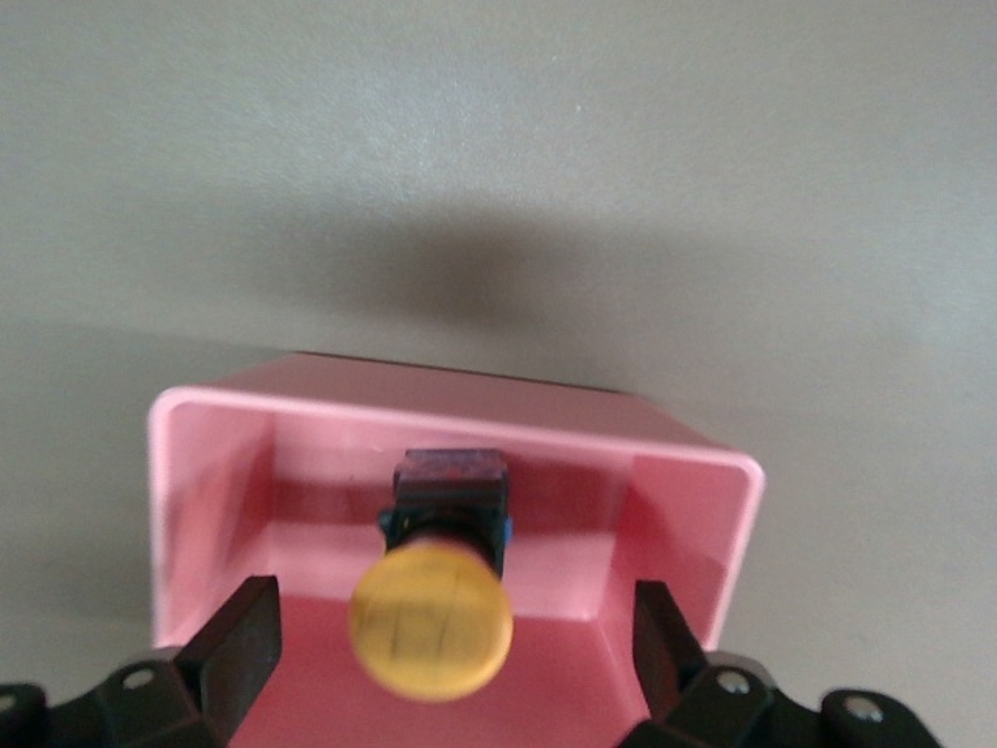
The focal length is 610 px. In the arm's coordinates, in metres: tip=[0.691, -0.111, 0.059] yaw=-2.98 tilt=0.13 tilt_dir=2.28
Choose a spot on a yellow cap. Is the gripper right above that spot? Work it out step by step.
Yellow cap: at (430, 611)
Where the gripper would land: (462, 595)
Offset right in the image ≈ -0.007 m
Offset up in the image ≈ 0.012 m (measured in the arm's xy plane; from this camera angle, the point appears below the landing spot)
Image right, in the arm's axes = (cos(yaw), sin(yaw)) = (cos(-2.98), sin(-2.98)) = (-0.987, -0.161)
Image up, in the arm's axes = (-sin(yaw), cos(yaw)) = (0.161, -0.987)
Move = offset right × image right + offset up × image up = -0.007 × (-0.987, -0.161) + 0.012 × (0.161, -0.987) = (0.009, -0.011) m
Goal = tip + move = (0.691, -0.111) + (0.009, -0.011) = (0.700, -0.122) m
Distance to move = √(0.009² + (-0.011)²) = 0.014 m
Lined up (within 0.02 m)? 0.014 < 0.02, so yes
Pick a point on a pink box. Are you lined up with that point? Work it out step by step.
Pink box: at (274, 458)
Where the gripper would land: (462, 595)
Offset right in the image ≈ -0.065 m
Offset up in the image ≈ 0.020 m
Image right, in the arm's axes = (cos(yaw), sin(yaw)) = (cos(-2.98), sin(-2.98)) = (-0.987, -0.161)
Image up, in the arm's axes = (-sin(yaw), cos(yaw)) = (0.161, -0.987)
Move = offset right × image right + offset up × image up = -0.065 × (-0.987, -0.161) + 0.020 × (0.161, -0.987) = (0.067, -0.009) m
Goal = tip + move = (0.691, -0.111) + (0.067, -0.009) = (0.758, -0.120) m
Distance to move = √(0.067² + (-0.009)²) = 0.068 m
Lined up (within 0.02 m)? 0.068 ≥ 0.02, so no
